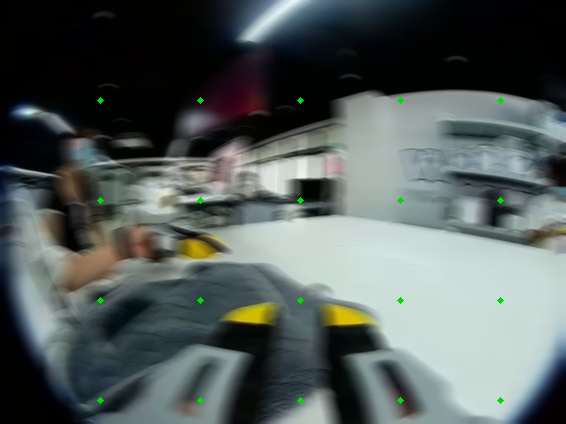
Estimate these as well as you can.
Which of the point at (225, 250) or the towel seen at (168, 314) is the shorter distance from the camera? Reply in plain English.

I'd say the towel seen at (168, 314).

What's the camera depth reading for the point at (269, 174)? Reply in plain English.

Somewhere near 17.6 ft.

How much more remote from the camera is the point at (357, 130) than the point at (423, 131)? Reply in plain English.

Around 1.9 ft, I think.

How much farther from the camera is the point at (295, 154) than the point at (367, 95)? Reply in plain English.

That's about 7.5 ft.

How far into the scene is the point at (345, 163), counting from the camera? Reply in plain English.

It's about 9.0 ft away.

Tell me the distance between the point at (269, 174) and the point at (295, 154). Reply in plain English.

About 3.9 ft, straight-line.

